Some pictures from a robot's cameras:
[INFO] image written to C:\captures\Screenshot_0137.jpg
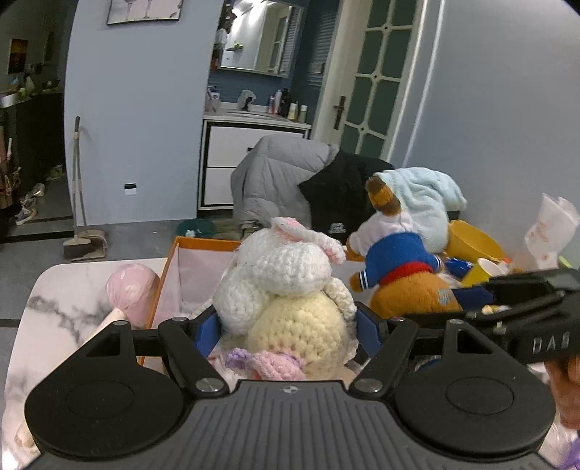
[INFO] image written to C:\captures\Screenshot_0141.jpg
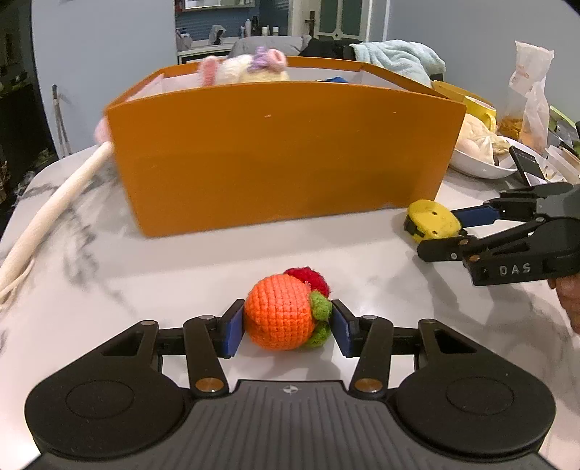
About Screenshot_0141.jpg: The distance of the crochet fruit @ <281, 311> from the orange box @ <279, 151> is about 0.112 m.
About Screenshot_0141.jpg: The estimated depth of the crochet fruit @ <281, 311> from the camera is 0.124 m.
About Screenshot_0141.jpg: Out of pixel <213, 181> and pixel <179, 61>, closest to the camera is pixel <213, 181>.
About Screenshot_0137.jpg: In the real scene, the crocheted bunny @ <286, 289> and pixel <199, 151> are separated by 1.702 m, point to point.
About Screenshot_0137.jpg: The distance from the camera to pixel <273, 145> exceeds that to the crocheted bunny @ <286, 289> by 0.748 m.
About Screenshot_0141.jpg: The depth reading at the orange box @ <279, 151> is 0.183 m.
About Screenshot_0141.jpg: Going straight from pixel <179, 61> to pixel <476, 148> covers 1.738 m.
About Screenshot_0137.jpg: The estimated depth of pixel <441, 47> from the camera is 0.812 m.
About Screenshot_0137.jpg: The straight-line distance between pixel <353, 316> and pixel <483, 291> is 0.120 m.
